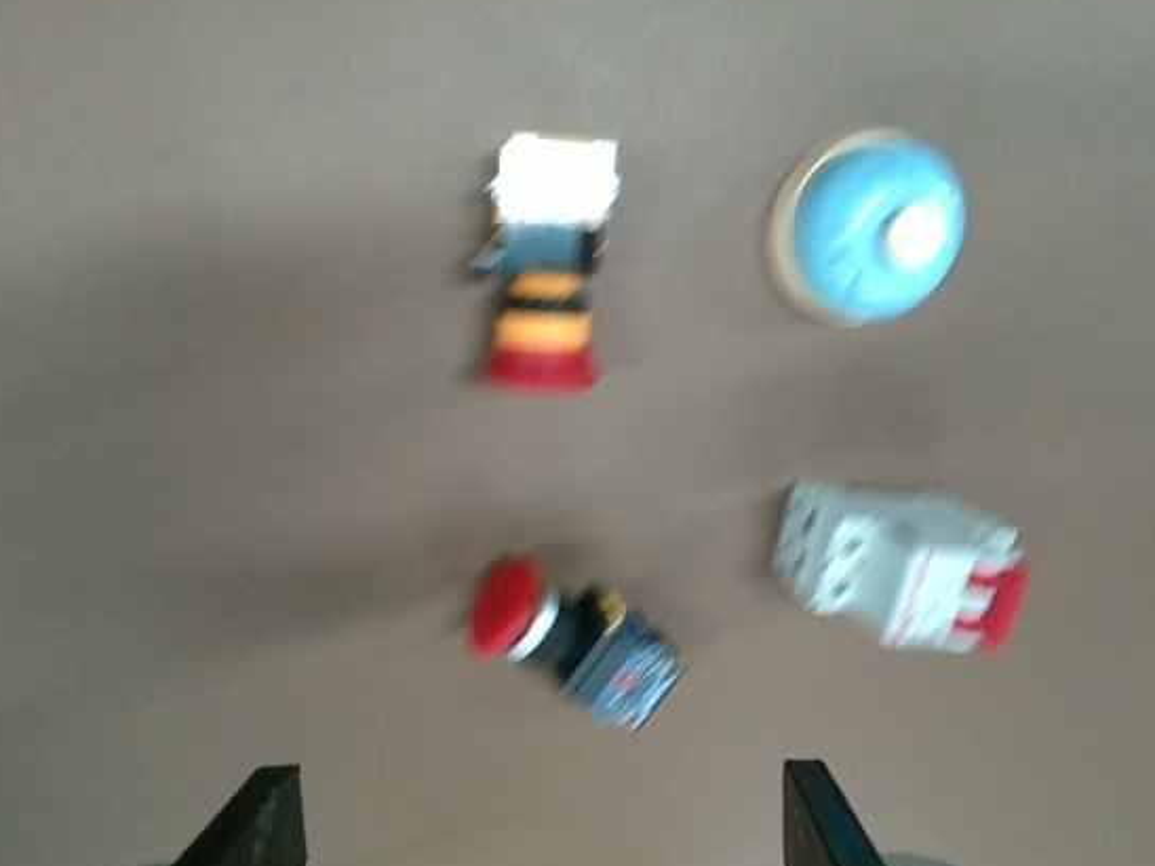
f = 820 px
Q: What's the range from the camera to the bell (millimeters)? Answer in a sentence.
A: Measured from the camera, the bell is 267 millimeters away.
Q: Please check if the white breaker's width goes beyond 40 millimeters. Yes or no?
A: Yes
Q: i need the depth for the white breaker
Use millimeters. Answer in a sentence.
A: In camera coordinates, the white breaker has a depth of 284 millimeters.
